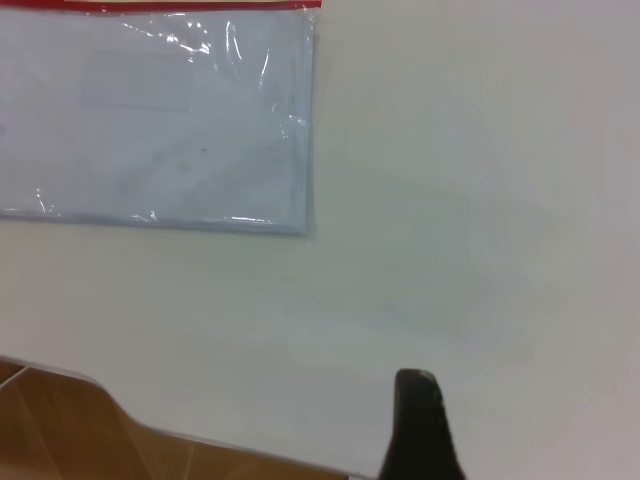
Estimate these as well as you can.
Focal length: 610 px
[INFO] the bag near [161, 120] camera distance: 535 millimeters
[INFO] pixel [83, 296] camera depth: 468 millimeters
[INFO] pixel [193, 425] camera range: 436 millimeters
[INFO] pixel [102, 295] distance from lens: 470 millimeters
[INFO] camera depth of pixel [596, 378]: 477 millimeters
